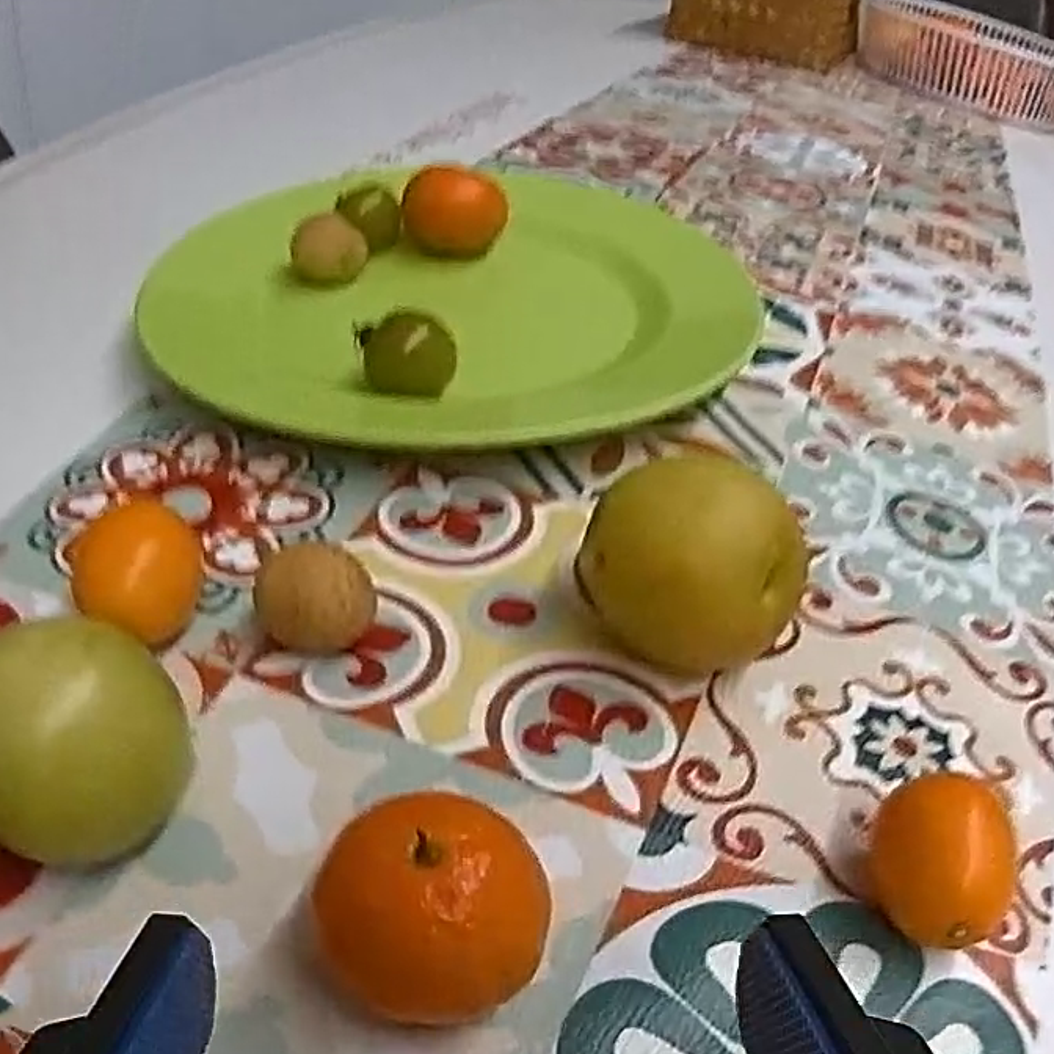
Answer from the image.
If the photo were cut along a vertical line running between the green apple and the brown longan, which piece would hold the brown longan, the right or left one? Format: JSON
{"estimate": "right"}
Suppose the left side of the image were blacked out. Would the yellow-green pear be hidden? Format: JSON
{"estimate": "no"}
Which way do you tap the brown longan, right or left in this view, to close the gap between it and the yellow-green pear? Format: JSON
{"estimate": "right"}
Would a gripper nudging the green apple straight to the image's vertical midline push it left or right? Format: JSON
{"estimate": "right"}
